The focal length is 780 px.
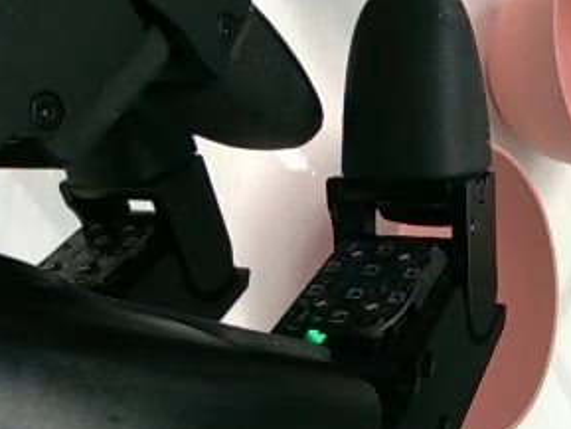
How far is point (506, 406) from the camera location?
1.098ft

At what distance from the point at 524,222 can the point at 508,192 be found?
0.02m

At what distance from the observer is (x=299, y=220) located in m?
0.33

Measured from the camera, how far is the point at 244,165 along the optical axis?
30.7 cm

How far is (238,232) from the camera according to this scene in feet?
0.99

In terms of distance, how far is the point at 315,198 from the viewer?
33.3cm

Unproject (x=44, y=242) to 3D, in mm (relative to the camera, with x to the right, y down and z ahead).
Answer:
(-73, 8, 250)

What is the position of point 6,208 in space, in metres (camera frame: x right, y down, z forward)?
(-0.081, -0.002, 0.243)

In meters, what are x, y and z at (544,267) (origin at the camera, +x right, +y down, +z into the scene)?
(0.121, 0.025, 0.355)

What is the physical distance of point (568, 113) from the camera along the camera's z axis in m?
0.38

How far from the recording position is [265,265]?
0.31 m

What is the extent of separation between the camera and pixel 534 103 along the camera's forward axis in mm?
398

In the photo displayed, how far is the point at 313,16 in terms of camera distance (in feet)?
1.12
